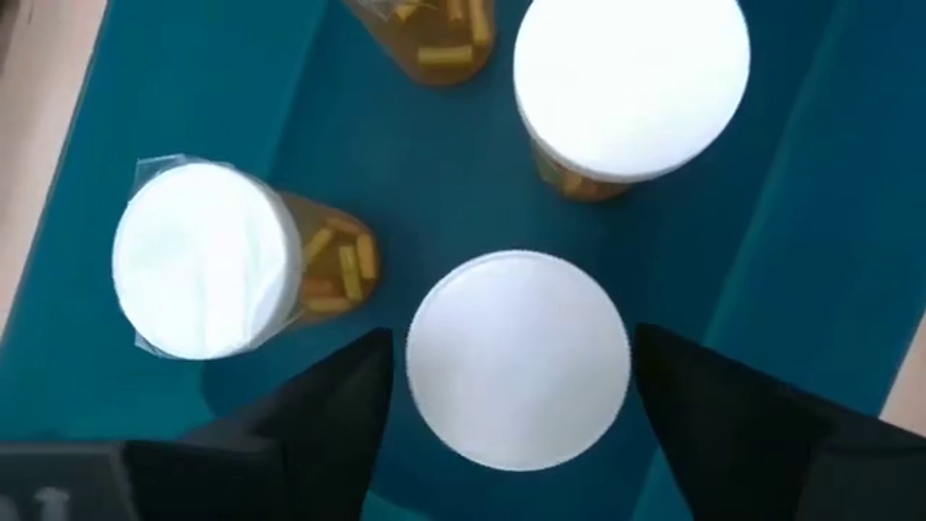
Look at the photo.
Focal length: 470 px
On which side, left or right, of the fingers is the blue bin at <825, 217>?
Hmm, right.
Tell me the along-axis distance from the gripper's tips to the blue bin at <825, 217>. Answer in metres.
Estimated 0.028 metres.
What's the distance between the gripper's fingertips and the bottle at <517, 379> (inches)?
Looks like 0.7 inches.
